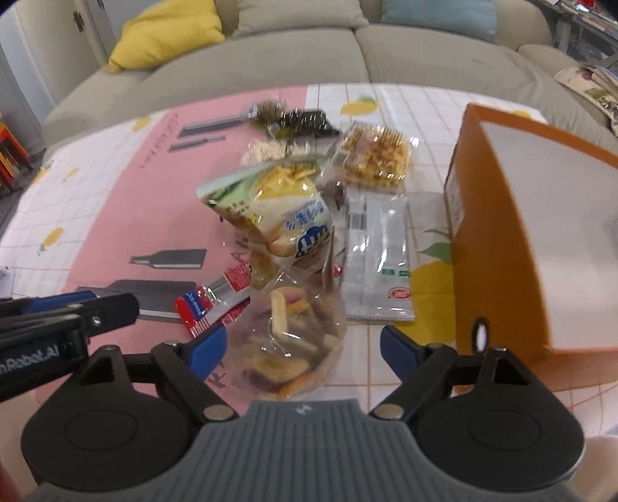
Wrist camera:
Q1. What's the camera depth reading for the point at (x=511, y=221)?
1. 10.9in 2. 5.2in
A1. 2

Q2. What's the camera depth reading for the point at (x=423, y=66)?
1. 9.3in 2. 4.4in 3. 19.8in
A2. 3

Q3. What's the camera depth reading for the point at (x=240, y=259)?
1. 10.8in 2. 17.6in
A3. 1

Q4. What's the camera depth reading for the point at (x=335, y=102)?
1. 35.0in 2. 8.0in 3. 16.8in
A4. 3

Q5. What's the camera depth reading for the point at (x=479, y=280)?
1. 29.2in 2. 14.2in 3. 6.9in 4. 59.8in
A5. 3

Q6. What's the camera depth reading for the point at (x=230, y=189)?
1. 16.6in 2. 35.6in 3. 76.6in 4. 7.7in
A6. 4

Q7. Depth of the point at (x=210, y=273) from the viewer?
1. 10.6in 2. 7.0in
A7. 1

